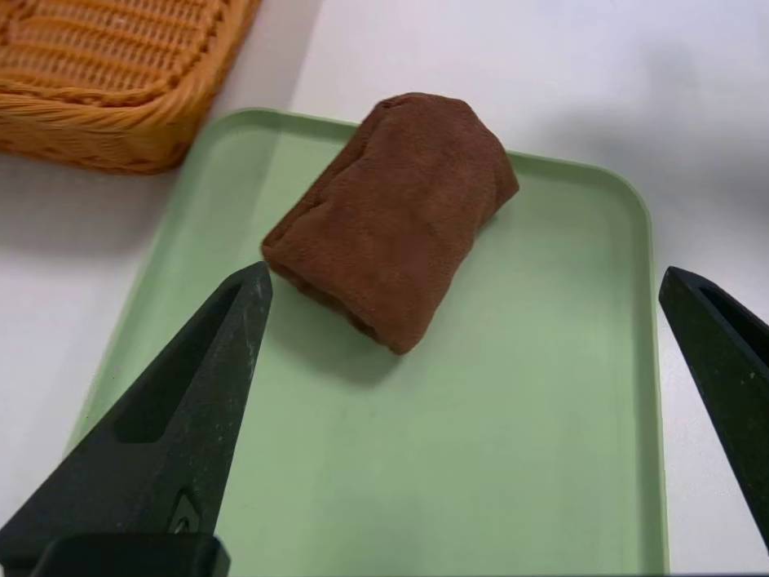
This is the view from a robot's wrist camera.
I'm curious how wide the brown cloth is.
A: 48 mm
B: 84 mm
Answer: B
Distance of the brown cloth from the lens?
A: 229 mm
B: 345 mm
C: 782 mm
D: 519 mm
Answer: A
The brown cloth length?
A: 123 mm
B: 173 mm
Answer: A
